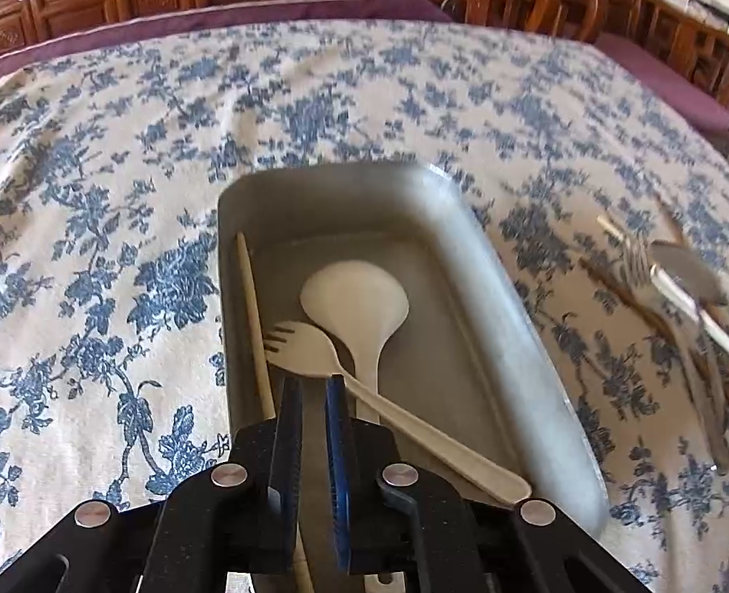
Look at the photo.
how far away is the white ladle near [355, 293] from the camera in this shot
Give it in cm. It's roughly 21.4 cm from the lens.
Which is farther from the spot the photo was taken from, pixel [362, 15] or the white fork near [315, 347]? Looks like pixel [362, 15].
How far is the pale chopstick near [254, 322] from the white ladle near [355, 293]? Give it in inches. roughly 2.0 in
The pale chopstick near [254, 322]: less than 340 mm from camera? Yes
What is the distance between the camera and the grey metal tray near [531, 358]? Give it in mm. 173 mm from the camera.
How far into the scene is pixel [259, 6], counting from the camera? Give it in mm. Looks like 915 mm.
